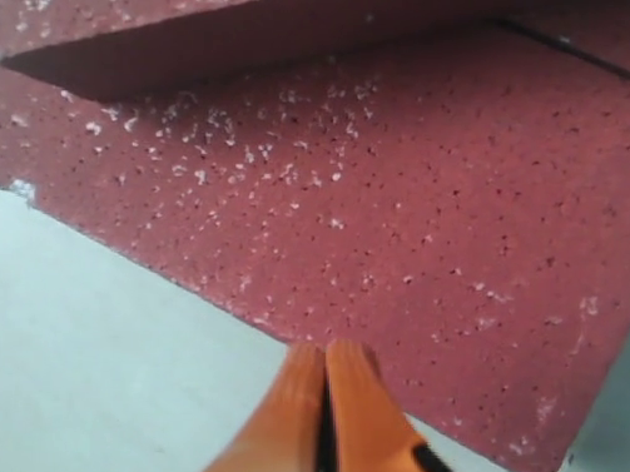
Tell me: the spot at [556, 6] or the spot at [67, 129], which is nearer the camera?
spot at [556, 6]
i need the depth for the spot at [87, 87]
Report lengths in centimetres. Digits only.
19.5
how far is the spot at [67, 129] from the spot at [87, 87] in real life
Report lengths in centimetres. Digits only.
2.7
Determine whether the spot at [277, 113] is positioned at a distance of less than 40 cm from the camera. True or false?
true
How far does the camera sit from the spot at [247, 172] in centimetres? Digits only.
20.2
how far away is the spot at [251, 59] from the camera in this shot
Report lengths in centimetres. Digits only.
19.0
What's the range from the camera to the spot at [444, 123] in centimetres? Digits only.
18.8
